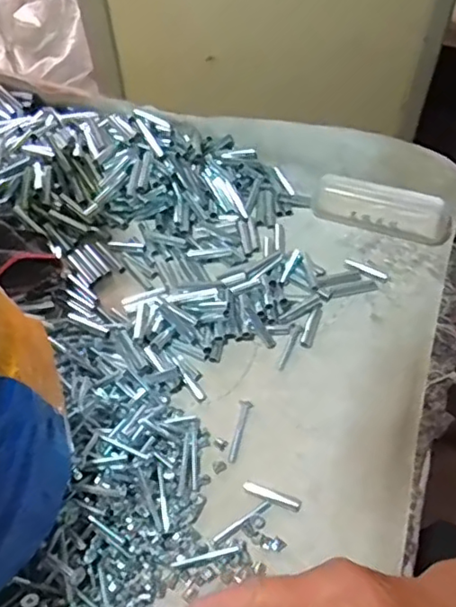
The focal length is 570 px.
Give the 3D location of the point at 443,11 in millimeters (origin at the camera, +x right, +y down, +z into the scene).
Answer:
(289, -391, 775)

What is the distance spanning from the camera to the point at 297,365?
1.758 feet

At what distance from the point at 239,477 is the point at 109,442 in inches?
4.40

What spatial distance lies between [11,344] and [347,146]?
1.424ft

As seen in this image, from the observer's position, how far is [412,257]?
60.3 centimetres

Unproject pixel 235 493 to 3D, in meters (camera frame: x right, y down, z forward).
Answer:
(0.006, 0.156, 0.464)

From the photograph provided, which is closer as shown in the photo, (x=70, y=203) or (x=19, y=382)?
(x=19, y=382)

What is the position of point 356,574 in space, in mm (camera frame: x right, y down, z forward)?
(73, 153, 319)

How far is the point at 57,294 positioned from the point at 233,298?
0.18 meters

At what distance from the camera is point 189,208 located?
2.093 ft

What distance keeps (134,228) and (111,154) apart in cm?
9.4

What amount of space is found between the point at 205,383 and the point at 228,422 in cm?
4.4

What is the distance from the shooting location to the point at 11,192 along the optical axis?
633 mm

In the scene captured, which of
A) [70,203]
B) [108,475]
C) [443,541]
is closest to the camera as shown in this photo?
[108,475]

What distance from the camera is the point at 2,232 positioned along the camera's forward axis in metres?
0.55

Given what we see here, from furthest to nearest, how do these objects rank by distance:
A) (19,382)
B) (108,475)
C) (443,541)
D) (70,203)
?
1. (70,203)
2. (443,541)
3. (108,475)
4. (19,382)

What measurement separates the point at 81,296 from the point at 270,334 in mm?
197

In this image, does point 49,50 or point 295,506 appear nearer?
point 295,506

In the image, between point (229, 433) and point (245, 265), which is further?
point (245, 265)

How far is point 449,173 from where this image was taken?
614mm

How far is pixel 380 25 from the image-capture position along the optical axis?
2.697ft

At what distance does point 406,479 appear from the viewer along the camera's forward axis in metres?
0.46

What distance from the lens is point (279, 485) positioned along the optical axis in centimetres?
46.7
